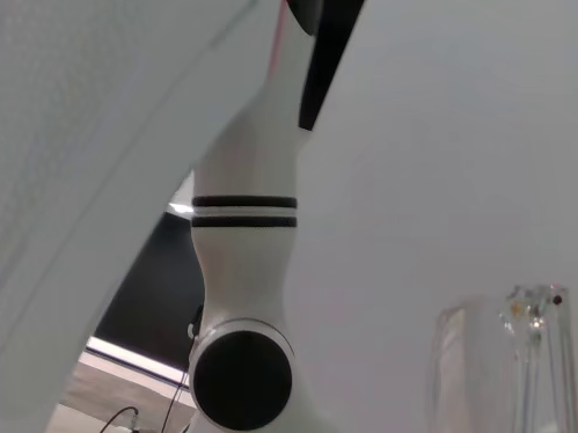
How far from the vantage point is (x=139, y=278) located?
12.889 ft

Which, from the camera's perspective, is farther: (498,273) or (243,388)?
(498,273)

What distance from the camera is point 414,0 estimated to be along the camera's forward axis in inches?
31.80

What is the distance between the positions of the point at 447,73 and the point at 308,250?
0.255 metres

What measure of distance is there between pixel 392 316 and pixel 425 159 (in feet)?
0.580

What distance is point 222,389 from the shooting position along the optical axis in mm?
397

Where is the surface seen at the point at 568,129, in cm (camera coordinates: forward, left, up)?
(75.9, -30.4, 9.5)

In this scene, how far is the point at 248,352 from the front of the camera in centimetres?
39.7

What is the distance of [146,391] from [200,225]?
11.548ft

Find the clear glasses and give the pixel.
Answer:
(509, 393)

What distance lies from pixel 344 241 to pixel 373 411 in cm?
17.8

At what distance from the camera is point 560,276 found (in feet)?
2.385

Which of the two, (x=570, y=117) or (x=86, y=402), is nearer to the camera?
(x=570, y=117)

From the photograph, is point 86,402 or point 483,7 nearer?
point 483,7

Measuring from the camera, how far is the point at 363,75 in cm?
79.7

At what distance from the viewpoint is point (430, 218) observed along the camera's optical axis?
2.478ft

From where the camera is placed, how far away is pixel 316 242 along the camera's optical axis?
2.508 feet

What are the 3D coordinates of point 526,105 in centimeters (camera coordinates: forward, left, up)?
(76.9, -26.2, 12.2)
